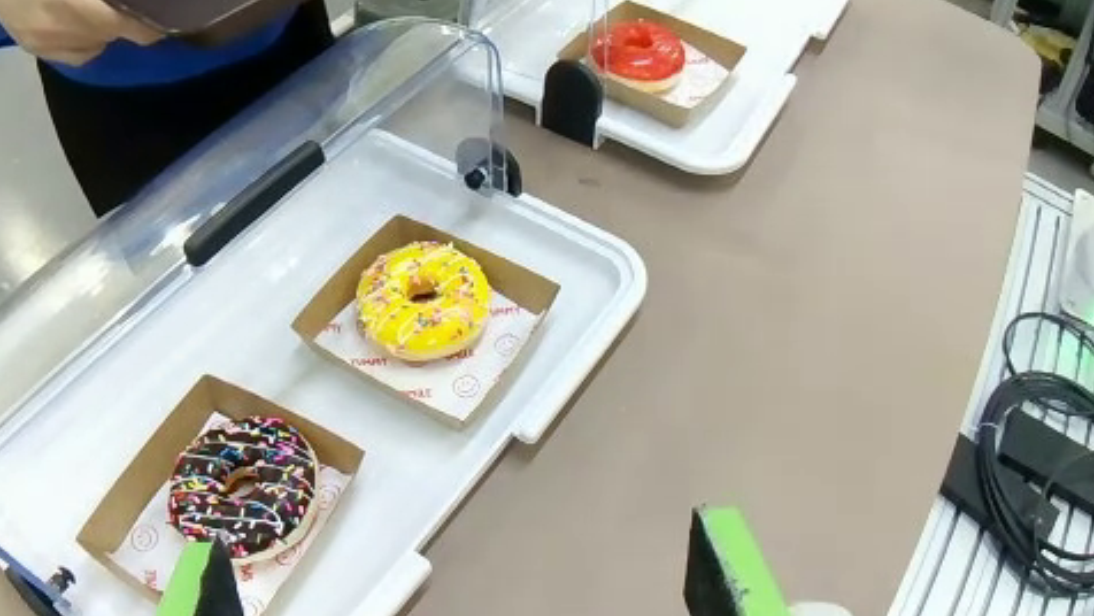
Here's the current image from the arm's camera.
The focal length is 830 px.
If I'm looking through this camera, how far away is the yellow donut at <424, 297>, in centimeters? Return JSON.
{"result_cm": 58.4}

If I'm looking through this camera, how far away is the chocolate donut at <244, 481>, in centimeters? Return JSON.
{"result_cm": 47.6}

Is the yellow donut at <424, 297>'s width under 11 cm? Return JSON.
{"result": true}

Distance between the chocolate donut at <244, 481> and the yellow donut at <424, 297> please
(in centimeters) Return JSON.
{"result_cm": 18.5}

